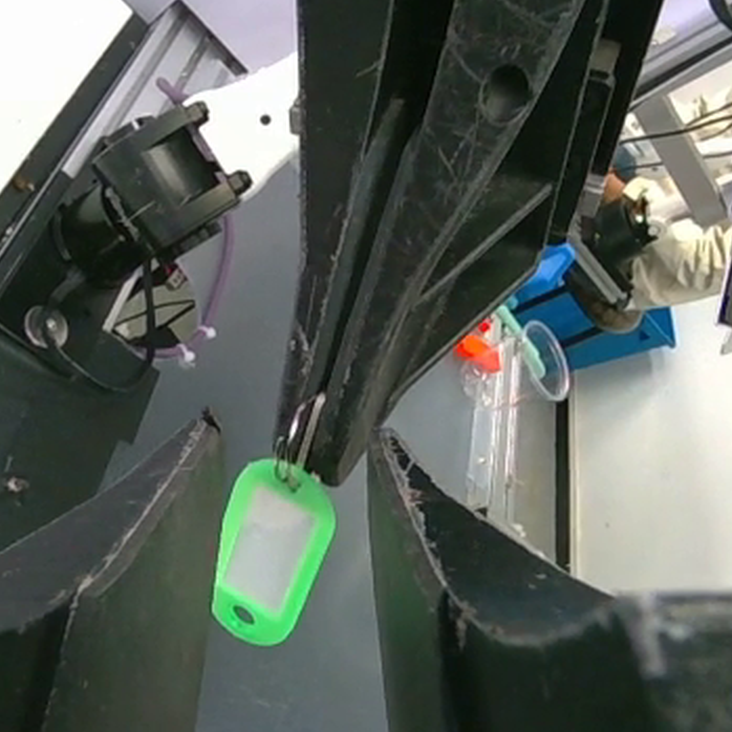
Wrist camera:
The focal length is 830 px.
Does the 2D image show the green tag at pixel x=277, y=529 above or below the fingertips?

below

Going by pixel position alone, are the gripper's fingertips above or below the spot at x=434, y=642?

above

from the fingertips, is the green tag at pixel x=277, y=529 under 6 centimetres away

yes

